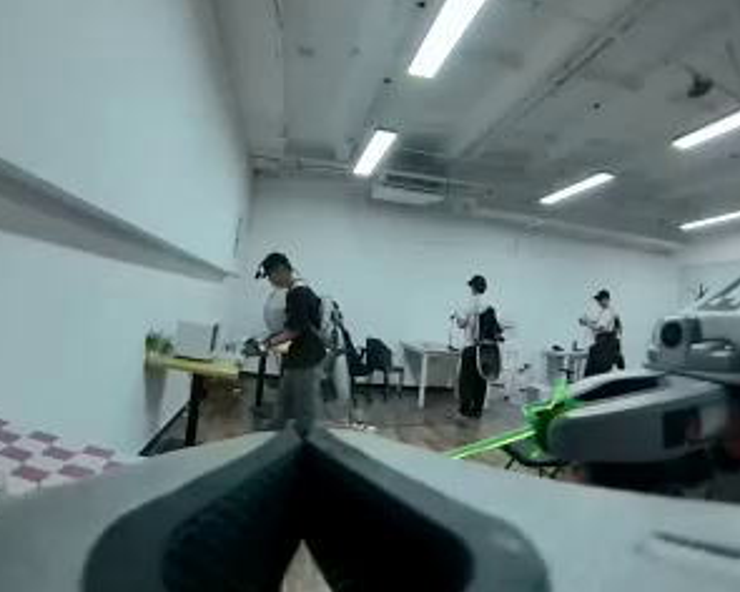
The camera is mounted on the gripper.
### Report the depth value at the spot at pixel (99, 397).
about 1.55 metres

### Could you tell me how far apart the spot at pixel (99, 397) and the spot at pixel (68, 186) really are?
about 1.14 metres

### Tell me if the spot at pixel (287, 129) is beyond 5 metres from the camera. Reply YES or NO.
NO

### Find the distance between the spot at pixel (36, 111) and the camera.
about 0.67 metres

### Quick one: depth of the spot at pixel (605, 131)?
about 4.28 metres

